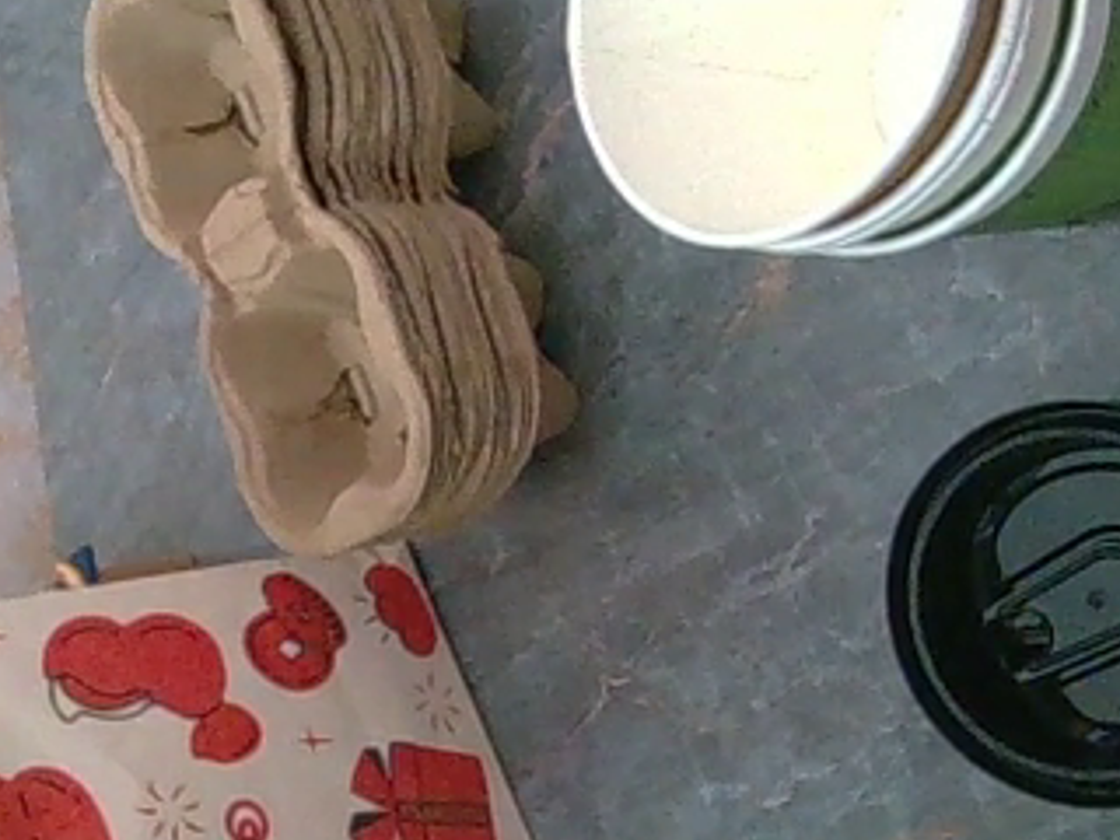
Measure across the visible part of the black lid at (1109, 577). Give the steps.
Actual size ≈ 8.7 cm
Edge pixels: (1109, 407), (1109, 803)
Size in the image = 803 - 407 = 396 px
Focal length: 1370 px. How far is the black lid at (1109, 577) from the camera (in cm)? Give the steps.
Depth = focal length · actual size / size in the image = 1370 · 8.7 / 396 = 30.1 cm
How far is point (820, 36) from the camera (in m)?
0.229
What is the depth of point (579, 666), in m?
0.487
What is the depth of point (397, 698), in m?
0.504
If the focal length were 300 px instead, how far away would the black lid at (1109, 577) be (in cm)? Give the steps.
Depth = focal length · actual size / size in the image = 300 · 8.7 / 396 = 6.6 cm
